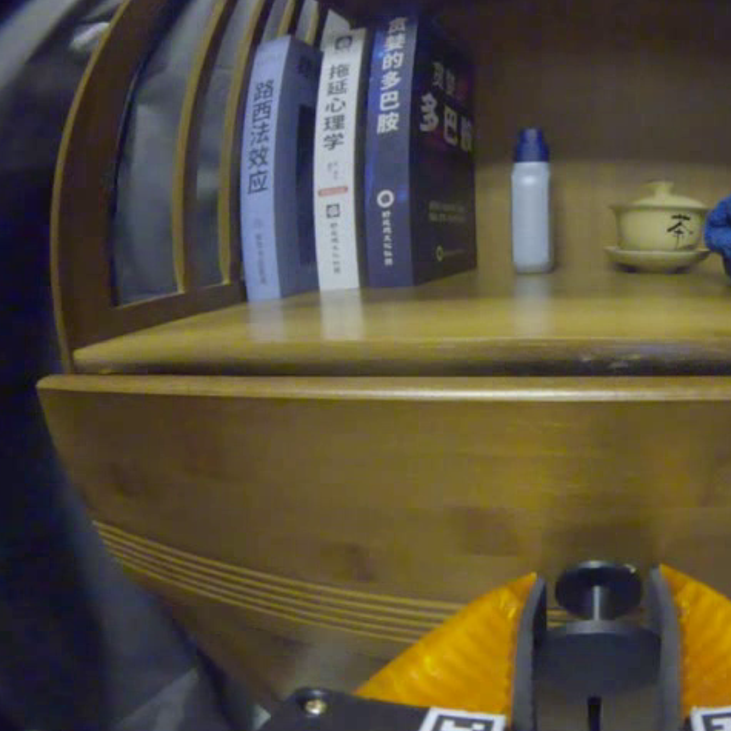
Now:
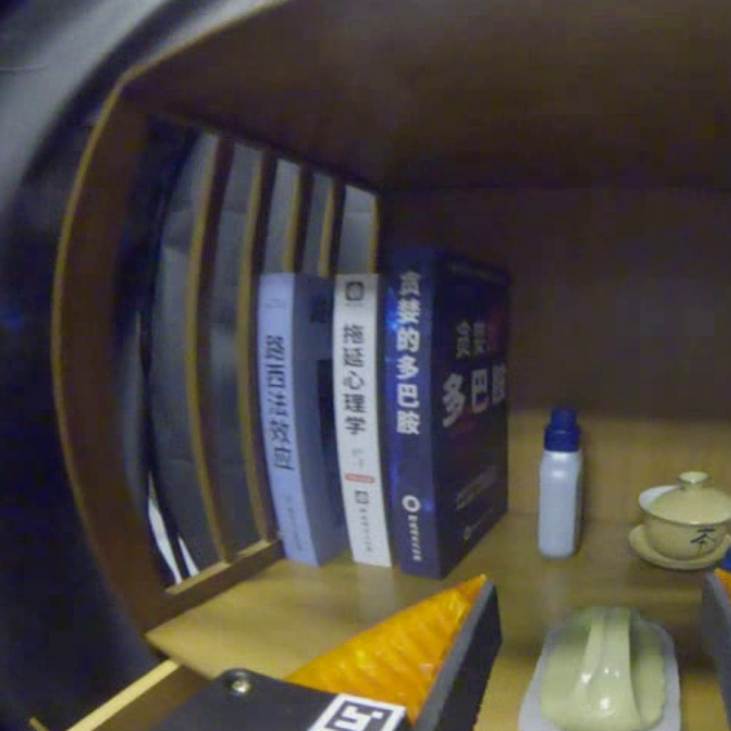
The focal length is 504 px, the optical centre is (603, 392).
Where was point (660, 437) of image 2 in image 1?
[624, 175]
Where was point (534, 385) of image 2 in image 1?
[499, 141]
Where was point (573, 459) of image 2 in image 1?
[543, 168]
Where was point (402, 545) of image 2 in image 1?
[373, 251]
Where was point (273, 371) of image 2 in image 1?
[260, 108]
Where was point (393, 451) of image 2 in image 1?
[370, 154]
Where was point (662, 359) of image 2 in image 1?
[619, 115]
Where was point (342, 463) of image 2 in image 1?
[316, 181]
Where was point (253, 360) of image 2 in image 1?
[241, 107]
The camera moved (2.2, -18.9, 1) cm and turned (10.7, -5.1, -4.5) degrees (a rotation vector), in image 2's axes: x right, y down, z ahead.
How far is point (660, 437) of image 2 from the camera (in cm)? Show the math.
Same point in image 1: (624, 175)
Lens distortion: too large to triangulate
Depth by eye: about 47.0 cm
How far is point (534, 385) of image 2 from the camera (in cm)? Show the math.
Same point in image 1: (499, 141)
Lens distortion: too large to triangulate
Depth by eye: about 47.7 cm
